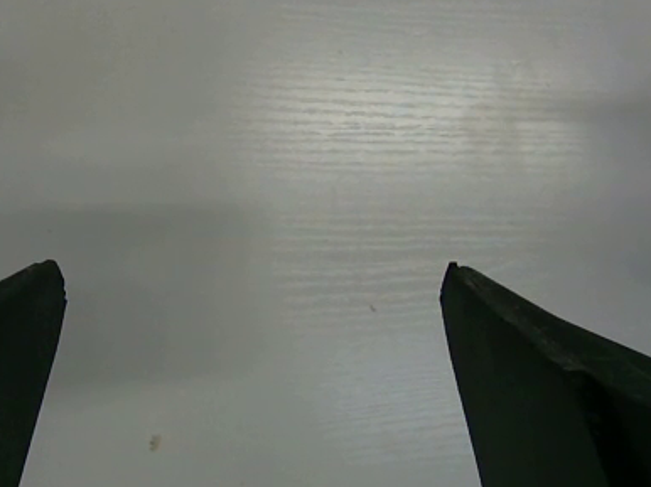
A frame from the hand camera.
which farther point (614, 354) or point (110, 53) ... point (110, 53)
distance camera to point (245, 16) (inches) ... 10
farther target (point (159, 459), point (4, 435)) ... point (159, 459)
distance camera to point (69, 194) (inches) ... 10
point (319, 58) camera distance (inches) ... 10
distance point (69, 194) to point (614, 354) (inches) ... 8
